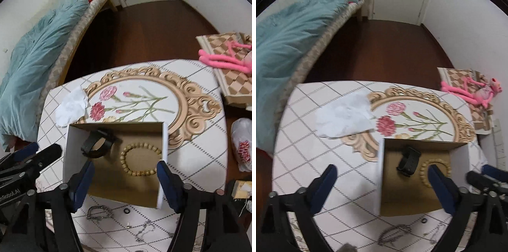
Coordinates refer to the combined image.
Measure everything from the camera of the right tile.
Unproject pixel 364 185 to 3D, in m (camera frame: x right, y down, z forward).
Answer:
(-0.034, 0.115, 0.210)

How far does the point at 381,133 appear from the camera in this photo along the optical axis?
9.94 inches

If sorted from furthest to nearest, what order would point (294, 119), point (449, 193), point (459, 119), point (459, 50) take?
point (459, 50), point (459, 119), point (294, 119), point (449, 193)

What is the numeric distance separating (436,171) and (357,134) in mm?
183

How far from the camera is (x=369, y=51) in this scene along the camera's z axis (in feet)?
3.308

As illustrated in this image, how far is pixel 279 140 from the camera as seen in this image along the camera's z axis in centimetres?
21.8

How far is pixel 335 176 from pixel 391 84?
266 mm

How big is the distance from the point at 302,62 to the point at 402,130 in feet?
1.409

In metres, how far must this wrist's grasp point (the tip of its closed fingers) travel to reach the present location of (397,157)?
0.113

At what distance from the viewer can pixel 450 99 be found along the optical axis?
311 mm

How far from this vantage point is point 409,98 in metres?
0.293

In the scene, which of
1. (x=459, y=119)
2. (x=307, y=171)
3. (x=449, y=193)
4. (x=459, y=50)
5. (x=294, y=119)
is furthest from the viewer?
(x=459, y=50)

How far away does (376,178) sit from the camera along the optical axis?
21.7 cm

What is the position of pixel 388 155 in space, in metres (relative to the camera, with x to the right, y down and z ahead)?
(0.014, 0.059, 0.234)

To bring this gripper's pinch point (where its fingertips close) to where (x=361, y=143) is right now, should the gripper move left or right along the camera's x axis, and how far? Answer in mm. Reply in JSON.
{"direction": "left", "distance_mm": 41}

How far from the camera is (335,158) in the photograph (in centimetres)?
22.3

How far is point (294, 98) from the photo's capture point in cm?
26.4

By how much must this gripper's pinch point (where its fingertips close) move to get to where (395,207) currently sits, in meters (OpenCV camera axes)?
(0.024, 0.101, 0.042)

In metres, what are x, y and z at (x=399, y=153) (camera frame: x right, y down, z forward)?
(0.035, 0.056, 0.237)

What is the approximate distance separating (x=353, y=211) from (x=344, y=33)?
1.732m

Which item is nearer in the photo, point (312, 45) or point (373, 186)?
point (373, 186)

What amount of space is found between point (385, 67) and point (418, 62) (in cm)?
37.6

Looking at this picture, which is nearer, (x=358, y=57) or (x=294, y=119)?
(x=294, y=119)

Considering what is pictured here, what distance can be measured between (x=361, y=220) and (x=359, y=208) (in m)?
0.030

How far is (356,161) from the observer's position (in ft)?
0.742

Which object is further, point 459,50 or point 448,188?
point 459,50

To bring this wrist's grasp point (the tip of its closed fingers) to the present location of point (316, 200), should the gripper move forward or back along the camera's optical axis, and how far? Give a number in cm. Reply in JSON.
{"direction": "back", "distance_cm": 6.4}
